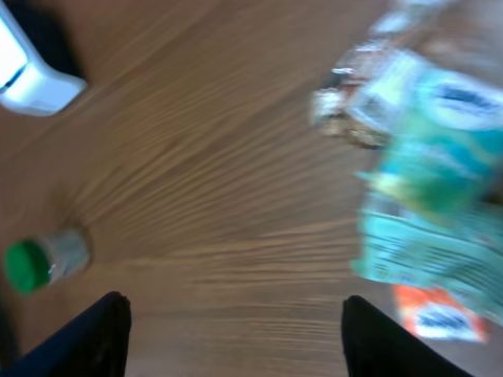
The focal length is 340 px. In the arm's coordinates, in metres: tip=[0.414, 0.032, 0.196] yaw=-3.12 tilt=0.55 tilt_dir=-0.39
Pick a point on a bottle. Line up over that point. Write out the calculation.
Bottle: pixel (44, 258)
Where the gripper would land: (370, 183)
Gap right in the picture ≈ -0.372 m
Gap up in the picture ≈ -0.126 m
Picture right, in the arm's axes = (cos(yaw), sin(yaw)) = (cos(-3.12), sin(-3.12)) = (-1.000, -0.022)
Picture up, in the arm's axes = (-sin(yaw), cos(yaw)) = (0.022, -1.000)
Move = gap right * picture right + gap up * picture up = -0.372 * (-1.000, -0.022) + (-0.126) * (0.022, -1.000) = (0.369, 0.134) m
Target = tip + move = (0.414, 0.032) + (0.369, 0.134) = (0.783, 0.166) m
Length of the move = sqrt(0.369^2 + 0.134^2) = 0.393 m
Lined up before the move (within 0.02 m)? 0.393 >= 0.02, so no
